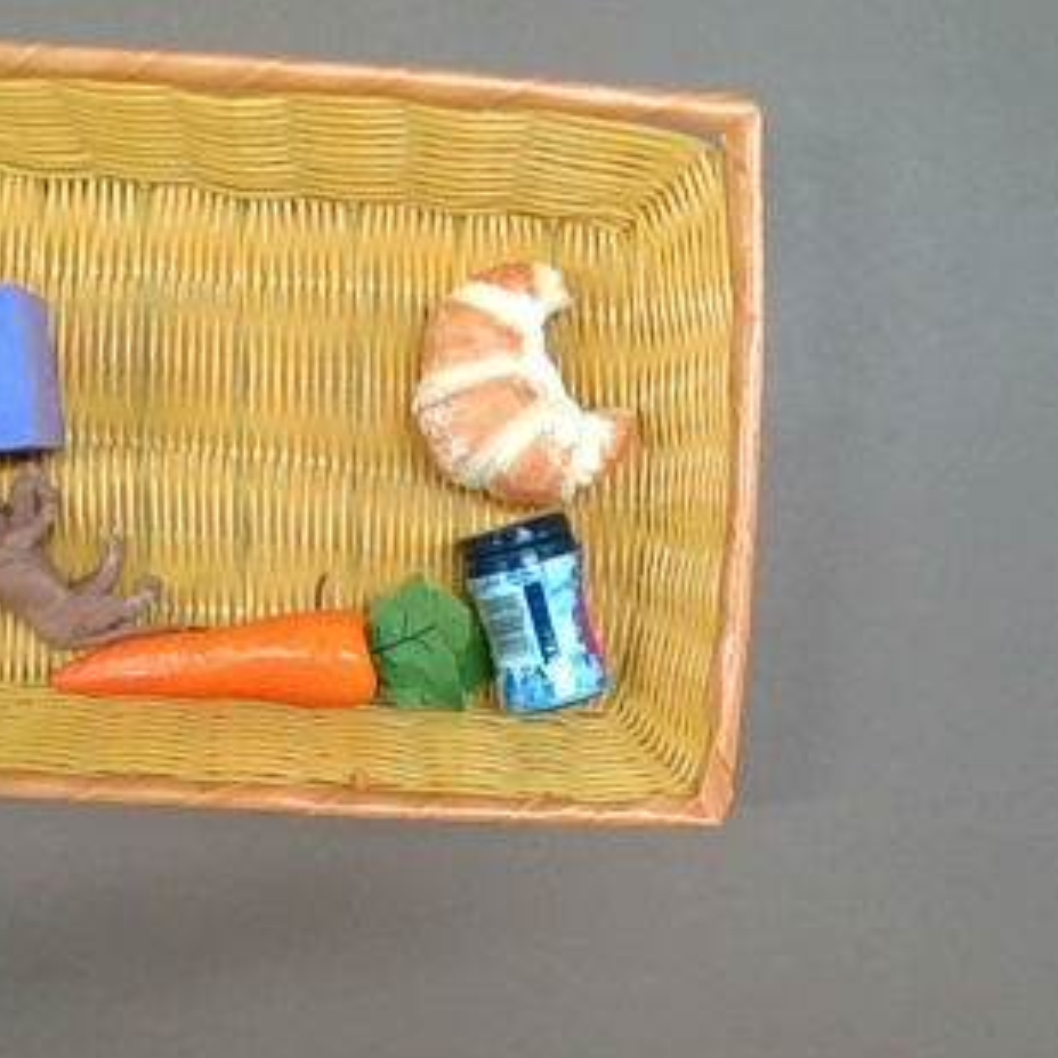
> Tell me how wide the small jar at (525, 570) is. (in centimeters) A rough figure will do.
Around 4 cm.
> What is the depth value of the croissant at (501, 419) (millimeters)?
Around 531 mm.
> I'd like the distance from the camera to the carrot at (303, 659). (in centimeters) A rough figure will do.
Around 56 cm.
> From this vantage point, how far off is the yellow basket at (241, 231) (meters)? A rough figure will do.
Around 0.56 m.
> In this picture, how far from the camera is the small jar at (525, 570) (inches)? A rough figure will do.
Around 21 in.
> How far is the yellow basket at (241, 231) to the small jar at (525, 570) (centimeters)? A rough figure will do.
Around 19 cm.
